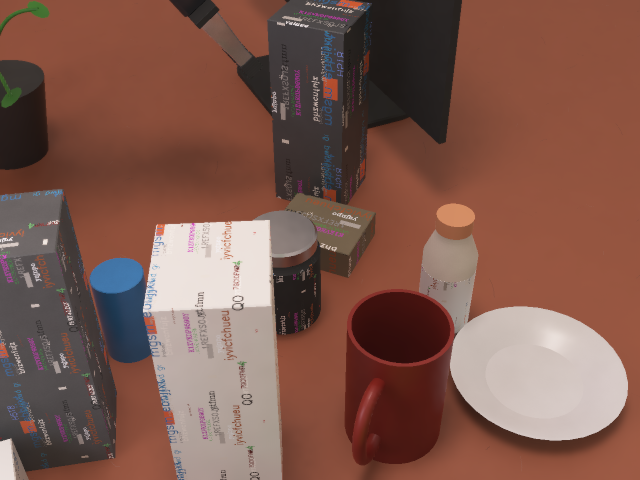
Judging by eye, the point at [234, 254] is 462 mm from the camera.
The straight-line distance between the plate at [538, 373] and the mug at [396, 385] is 178 mm.
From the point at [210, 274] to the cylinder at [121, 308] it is 208 mm.
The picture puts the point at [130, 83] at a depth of 1049 mm.
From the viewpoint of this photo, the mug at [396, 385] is 536 mm away.
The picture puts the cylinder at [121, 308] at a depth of 630 mm.
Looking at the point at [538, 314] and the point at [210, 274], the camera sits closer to the point at [210, 274].
